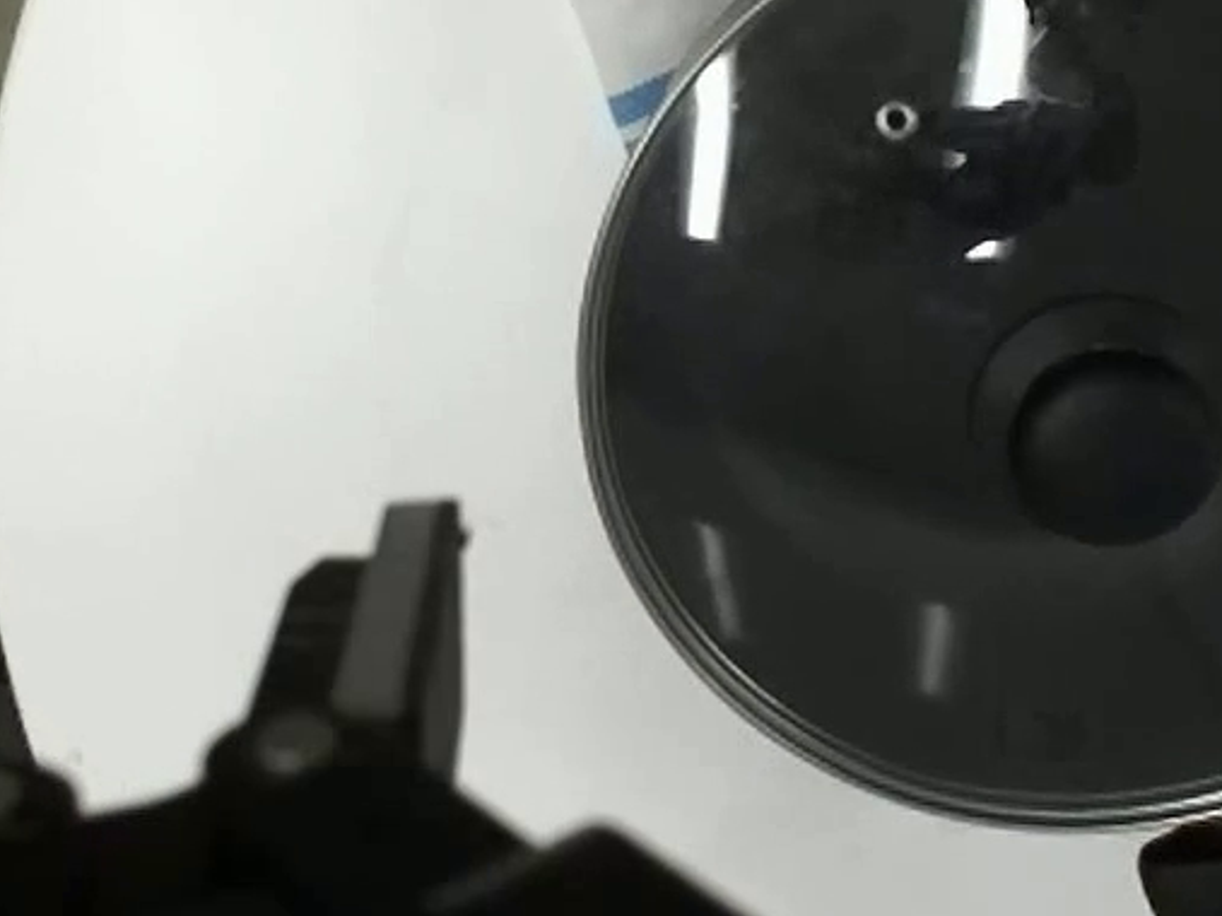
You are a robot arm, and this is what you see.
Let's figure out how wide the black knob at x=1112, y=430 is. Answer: The black knob at x=1112, y=430 is roughly 4.4 cm across.
